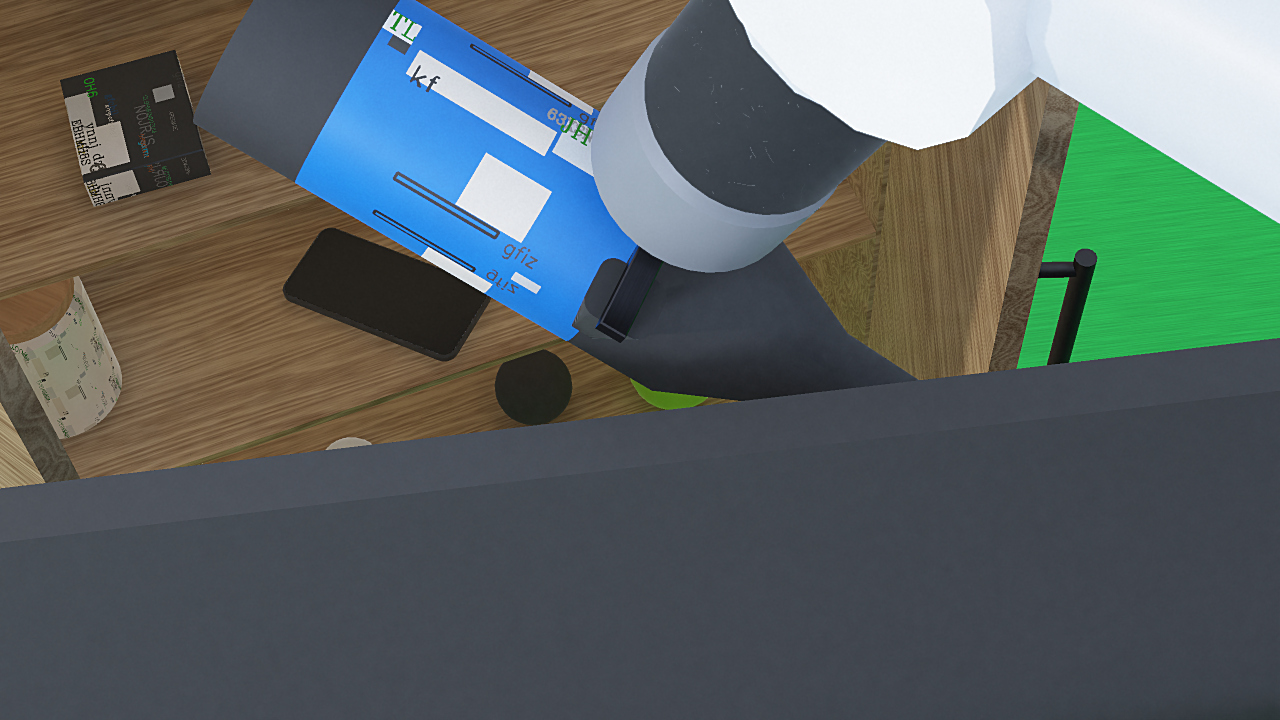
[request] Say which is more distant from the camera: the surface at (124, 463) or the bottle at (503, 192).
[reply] surface at (124, 463)
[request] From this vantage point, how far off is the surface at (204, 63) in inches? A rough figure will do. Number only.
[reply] 53
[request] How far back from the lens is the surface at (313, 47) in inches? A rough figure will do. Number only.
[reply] 26
